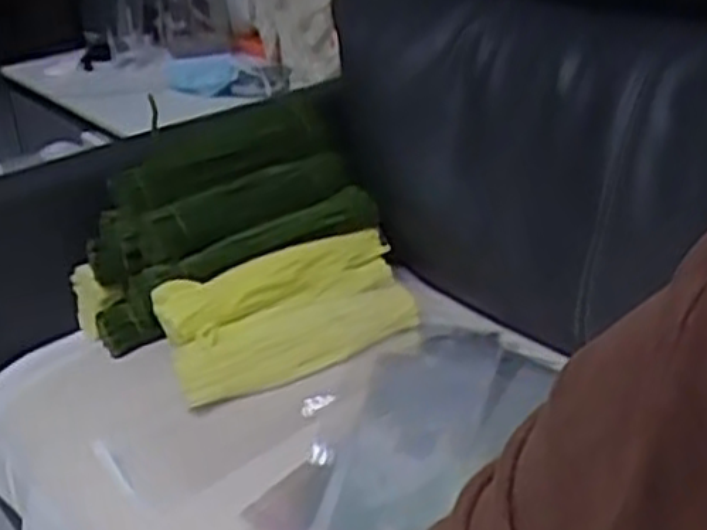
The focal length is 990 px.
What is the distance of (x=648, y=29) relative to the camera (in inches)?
42.88

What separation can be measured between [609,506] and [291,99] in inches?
48.42

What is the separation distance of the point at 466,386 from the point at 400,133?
363mm

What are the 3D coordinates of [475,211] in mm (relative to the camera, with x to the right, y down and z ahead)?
(148, -64, 1197)

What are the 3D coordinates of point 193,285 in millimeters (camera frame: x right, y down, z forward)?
(-193, 25, 1185)

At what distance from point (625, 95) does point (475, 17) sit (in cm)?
29.8

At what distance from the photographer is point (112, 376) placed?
121.0cm

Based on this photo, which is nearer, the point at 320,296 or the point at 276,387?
the point at 276,387

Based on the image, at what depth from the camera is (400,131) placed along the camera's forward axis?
4.221 feet

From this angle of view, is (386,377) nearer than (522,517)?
No

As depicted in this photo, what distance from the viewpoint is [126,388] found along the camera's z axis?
1.17 m

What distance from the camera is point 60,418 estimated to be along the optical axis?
1.12 metres

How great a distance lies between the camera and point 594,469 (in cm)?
30.9

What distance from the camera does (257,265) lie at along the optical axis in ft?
4.10

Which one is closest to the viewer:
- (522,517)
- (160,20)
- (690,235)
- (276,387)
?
(522,517)

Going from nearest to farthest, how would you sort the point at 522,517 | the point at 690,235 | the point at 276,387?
the point at 522,517
the point at 690,235
the point at 276,387

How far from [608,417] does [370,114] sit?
1046 millimetres

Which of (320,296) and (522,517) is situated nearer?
(522,517)

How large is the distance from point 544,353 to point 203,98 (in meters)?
0.76

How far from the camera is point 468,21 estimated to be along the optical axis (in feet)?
4.29

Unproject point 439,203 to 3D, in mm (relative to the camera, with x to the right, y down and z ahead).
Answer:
(108, -77, 1229)

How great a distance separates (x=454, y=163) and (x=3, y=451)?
0.63 meters

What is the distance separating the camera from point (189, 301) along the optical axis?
1161 millimetres
